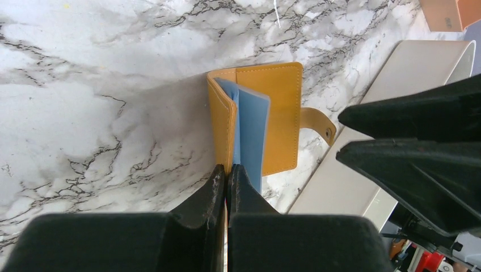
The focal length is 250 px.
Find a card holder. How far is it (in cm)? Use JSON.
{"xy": [274, 79], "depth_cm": 20.1}
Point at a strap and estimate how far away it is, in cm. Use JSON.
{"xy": [315, 120], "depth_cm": 22.7}
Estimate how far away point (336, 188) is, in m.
0.295
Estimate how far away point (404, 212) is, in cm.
46.4
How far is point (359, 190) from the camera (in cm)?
27.8
